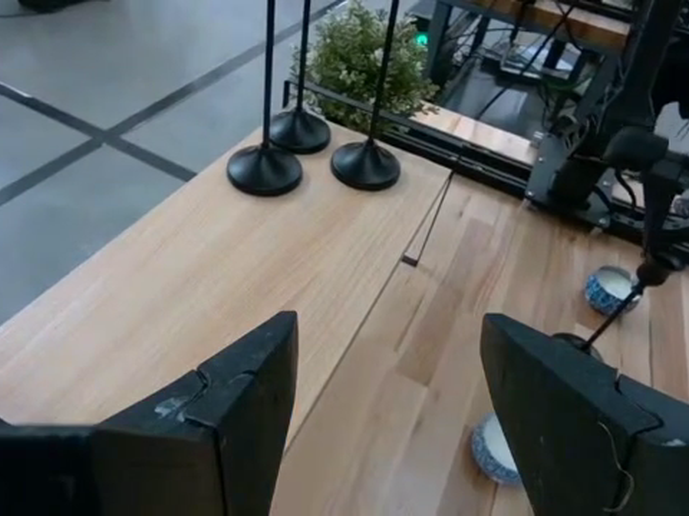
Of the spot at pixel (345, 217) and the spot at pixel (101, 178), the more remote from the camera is the spot at pixel (101, 178).
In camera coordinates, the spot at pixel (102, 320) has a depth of 12.2 inches.
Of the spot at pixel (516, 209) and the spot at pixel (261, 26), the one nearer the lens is the spot at pixel (516, 209).
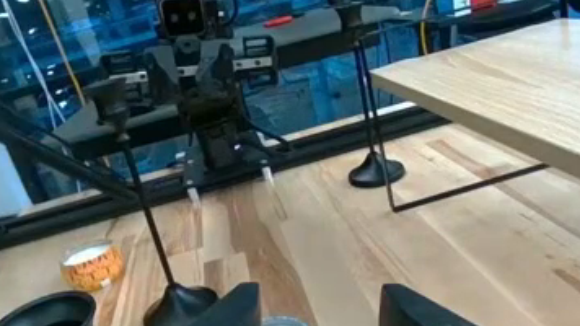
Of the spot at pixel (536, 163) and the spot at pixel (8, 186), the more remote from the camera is the spot at pixel (8, 186).
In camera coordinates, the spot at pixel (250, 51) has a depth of 22.5 inches.
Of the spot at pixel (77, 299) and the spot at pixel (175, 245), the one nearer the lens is the spot at pixel (77, 299).
